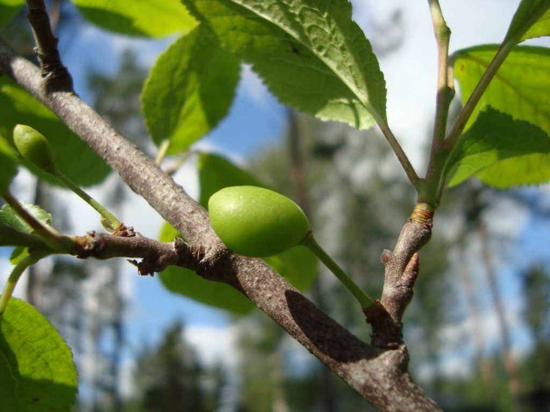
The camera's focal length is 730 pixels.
(1) Length of the green unripe plum at column 257, row 220? Use a full sentence.
Solution: The physical length of the green unripe plum at column 257, row 220 comes to roughly 1.5 cm.
(2) Camera-wise, the fruit stem at column 338, row 272 or the green leaf at column 188, row 89, which is closer? Use a full sentence.
Solution: Comparing the fruit stem at column 338, row 272 with the green leaf at column 188, row 89, the nearer to the camera is the fruit stem.
(3) is the green leaf at column 188, row 89 over 1 cm wide
(Y/N)
Solution: Y.
(4) Report the longest visible dimension of the fruit stem at column 338, row 272. Use a full sentence.
Solution: The length of the fruit stem at column 338, row 272 is about 1.4 cm.
(5) What does the green unripe plum at column 257, row 220 measure across? Use a full sentence.
Solution: From the image, the width of the green unripe plum at column 257, row 220 is estimated at 1.0 cm.
(6) Distance, the green leaf at column 188, row 89 to the green unripe plum at column 257, row 220? Use a full sentence.
Solution: Taking depth into account, the green leaf at column 188, row 89 and the green unripe plum at column 257, row 220 are 7.8 cm apart.
